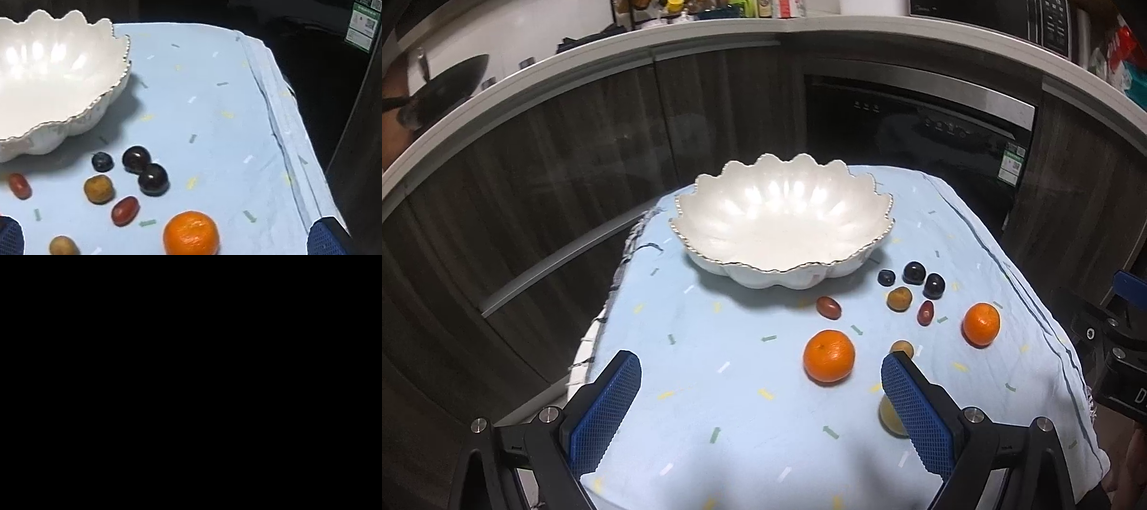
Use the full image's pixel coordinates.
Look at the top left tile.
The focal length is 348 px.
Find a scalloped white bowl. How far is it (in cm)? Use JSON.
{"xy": [3, 141], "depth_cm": 28.8}
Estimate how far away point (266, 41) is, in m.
0.601
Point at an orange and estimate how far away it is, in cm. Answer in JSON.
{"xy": [191, 240], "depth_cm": 24.7}
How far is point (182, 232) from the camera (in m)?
0.253
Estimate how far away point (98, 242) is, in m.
0.278
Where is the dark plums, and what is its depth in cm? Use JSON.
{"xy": [150, 172], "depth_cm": 31.3}
